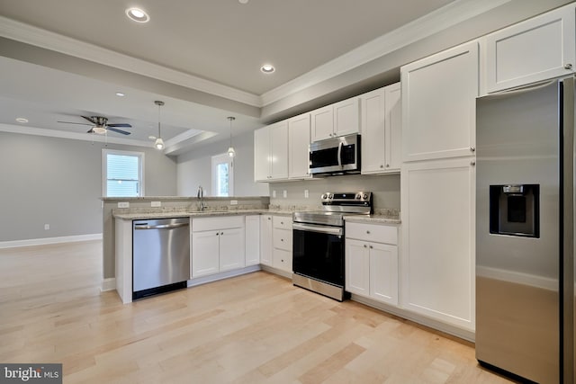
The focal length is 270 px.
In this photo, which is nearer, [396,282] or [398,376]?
[398,376]

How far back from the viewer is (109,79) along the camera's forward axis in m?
2.94

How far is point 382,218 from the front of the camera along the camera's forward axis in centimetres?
285

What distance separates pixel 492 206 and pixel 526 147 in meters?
0.42

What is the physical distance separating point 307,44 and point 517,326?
2943mm

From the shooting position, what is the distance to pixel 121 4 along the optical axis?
2.19m

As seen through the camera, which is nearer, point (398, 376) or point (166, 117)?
point (398, 376)

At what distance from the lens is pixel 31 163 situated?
21.1 ft

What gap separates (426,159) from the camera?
2.30 metres

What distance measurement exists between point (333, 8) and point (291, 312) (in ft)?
9.38

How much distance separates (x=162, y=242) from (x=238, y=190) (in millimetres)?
2576

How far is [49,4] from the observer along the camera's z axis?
7.14 ft

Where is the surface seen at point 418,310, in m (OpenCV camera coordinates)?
(1.15, 1.05, 2.35)

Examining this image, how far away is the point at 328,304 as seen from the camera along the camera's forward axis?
2.93m

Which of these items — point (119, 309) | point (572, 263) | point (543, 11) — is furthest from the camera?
point (119, 309)

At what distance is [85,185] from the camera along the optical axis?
23.3 ft

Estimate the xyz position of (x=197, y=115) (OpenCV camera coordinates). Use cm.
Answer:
(-143, -121, 421)

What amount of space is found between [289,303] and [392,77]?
106 inches

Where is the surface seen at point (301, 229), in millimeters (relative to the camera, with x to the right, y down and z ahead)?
(171, 496, 3490)

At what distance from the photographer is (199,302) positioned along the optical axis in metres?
2.99

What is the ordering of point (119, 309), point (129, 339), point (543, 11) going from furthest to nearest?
point (119, 309) → point (129, 339) → point (543, 11)

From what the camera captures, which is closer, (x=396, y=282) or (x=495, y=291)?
(x=495, y=291)

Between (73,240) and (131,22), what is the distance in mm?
6679
